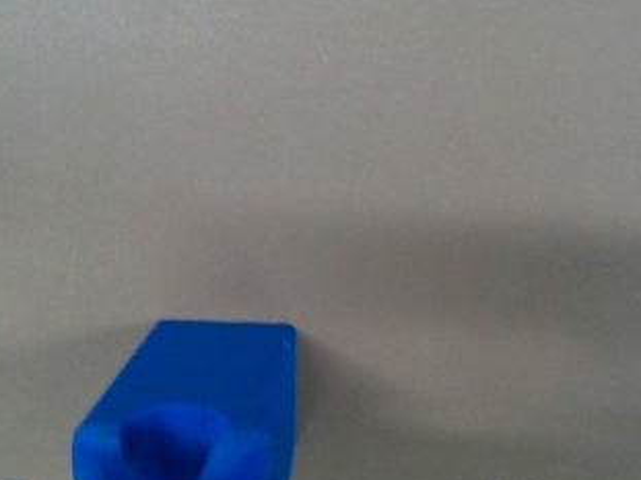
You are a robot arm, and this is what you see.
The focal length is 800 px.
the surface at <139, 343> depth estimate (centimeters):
26.1
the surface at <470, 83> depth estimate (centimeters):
24.1
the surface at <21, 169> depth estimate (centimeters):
25.0
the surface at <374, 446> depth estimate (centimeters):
26.6
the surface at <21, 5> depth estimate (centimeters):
23.9
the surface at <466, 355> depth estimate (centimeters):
25.9
